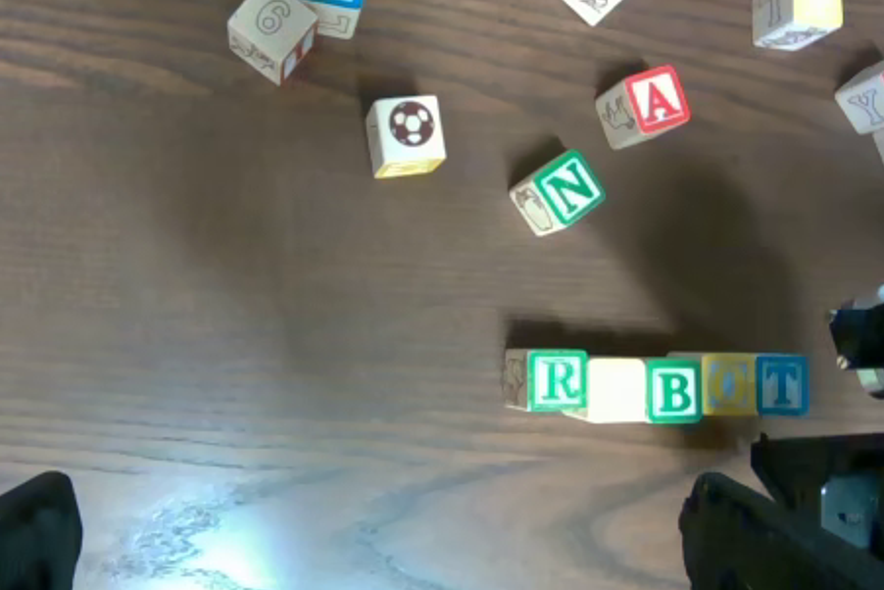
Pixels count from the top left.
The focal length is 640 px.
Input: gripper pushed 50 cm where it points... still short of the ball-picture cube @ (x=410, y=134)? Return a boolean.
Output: false
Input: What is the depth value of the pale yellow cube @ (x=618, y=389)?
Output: approximately 30.1 cm
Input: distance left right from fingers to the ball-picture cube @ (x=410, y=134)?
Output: right by 1.7 cm
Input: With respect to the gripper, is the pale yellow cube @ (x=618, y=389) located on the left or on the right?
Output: right
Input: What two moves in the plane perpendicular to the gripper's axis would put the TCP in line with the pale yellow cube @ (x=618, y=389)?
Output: right by 11.6 cm and down by 10.3 cm
